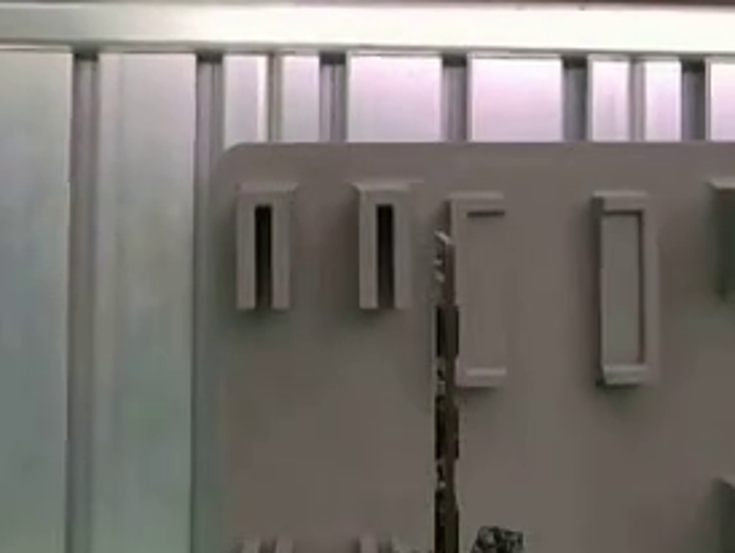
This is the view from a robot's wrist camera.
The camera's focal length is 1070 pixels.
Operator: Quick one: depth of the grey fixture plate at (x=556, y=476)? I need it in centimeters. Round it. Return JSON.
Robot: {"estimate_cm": 35}
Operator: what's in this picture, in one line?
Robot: A close view of a grey fixture-like plate with raised holders on a grooved metallic surface, with a thin dark part standing upright in front of it.
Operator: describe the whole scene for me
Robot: A grey plate with rounded corners and several raised slots and frames lies on a ribbed, silvery metal surface. A thin, dark part, possibly a circuit board seen edge-on, stands near the middle and runs down to the bottom of the view. A small, dark, rough-looking bit shows beside it at the bottom edge.
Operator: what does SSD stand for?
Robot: Solid-state drive.
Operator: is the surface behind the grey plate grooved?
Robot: Yes, it has grooves.
